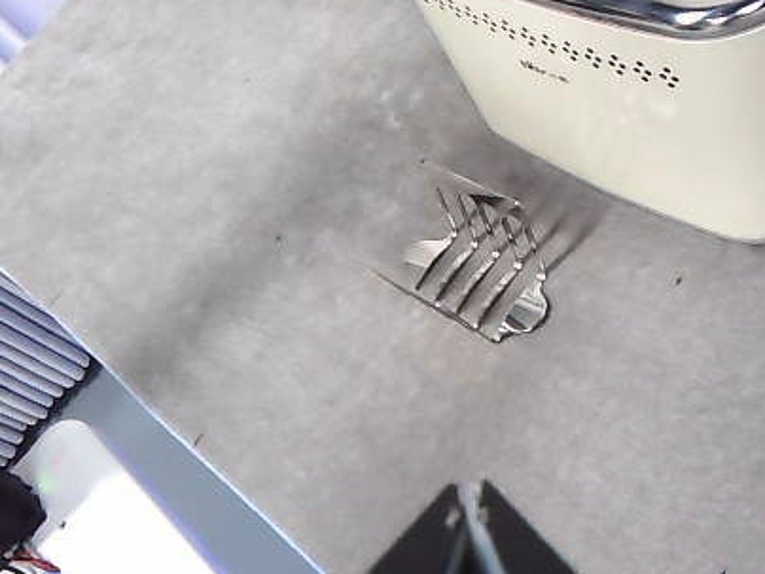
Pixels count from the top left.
How should I move — left/right, up/down — so the gripper aims at the toaster at pixel (682, 40) (centimetres)?
Answer:
8.4 centimeters to the right and 6.0 centimeters up to line up with the toaster at pixel (682, 40).
How much further along its pointing direction must the tool tip go to reach the level of the toaster at pixel (682, 40) (centimetres)?
Answer:
25.3 centimeters along the approach axis.
